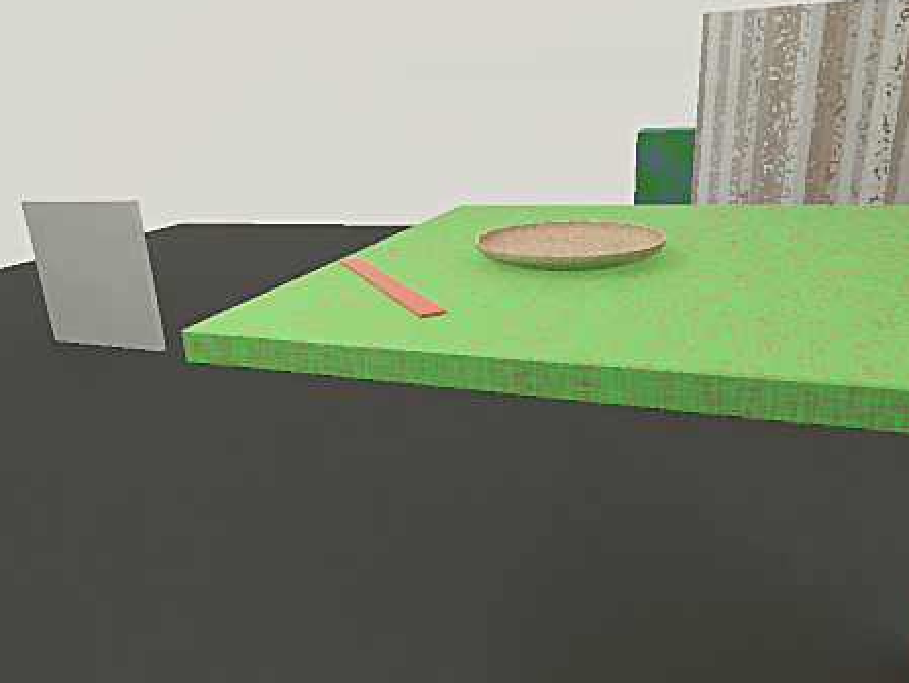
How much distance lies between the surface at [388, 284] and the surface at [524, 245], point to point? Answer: 20.7 cm
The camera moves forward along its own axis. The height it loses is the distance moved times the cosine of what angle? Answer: 71 deg
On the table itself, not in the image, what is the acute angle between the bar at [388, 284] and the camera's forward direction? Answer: 23 deg
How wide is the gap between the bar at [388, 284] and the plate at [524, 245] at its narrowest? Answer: 9.7 cm
